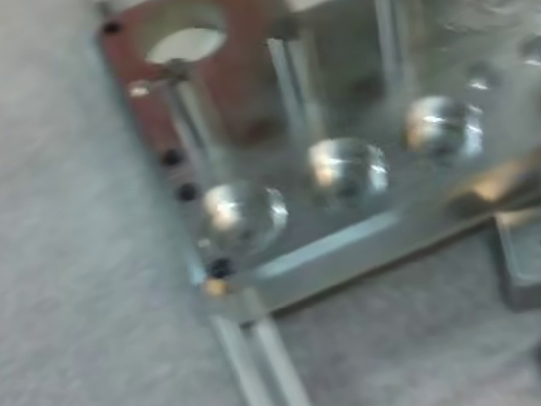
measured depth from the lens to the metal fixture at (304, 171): 40 centimeters.
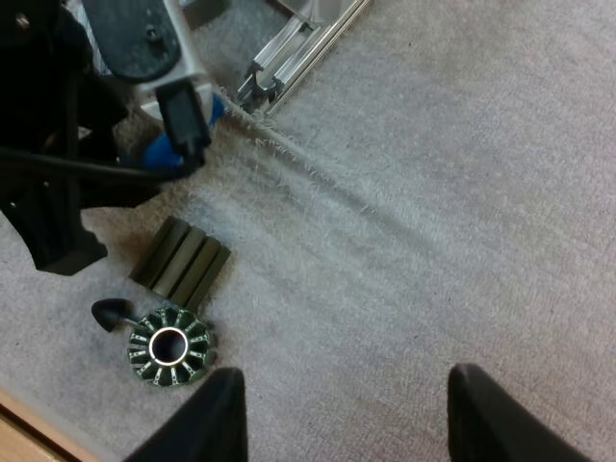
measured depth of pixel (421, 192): 36 centimeters.
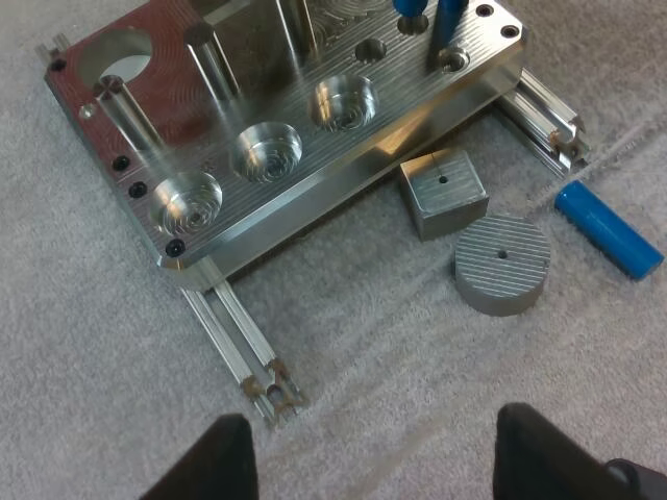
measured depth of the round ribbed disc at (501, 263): 33 centimeters.
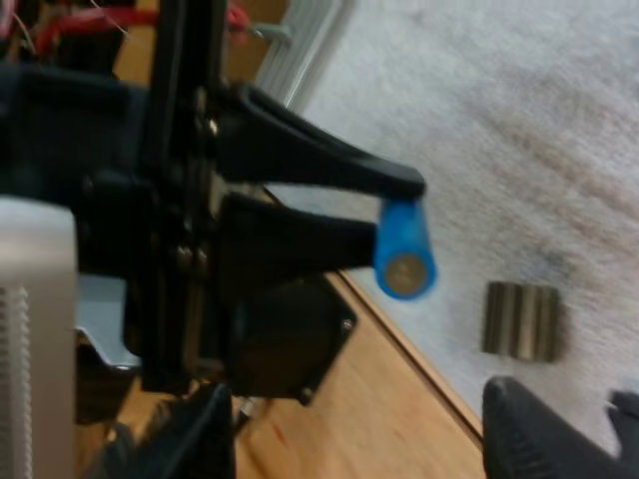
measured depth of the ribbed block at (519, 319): 33 centimeters.
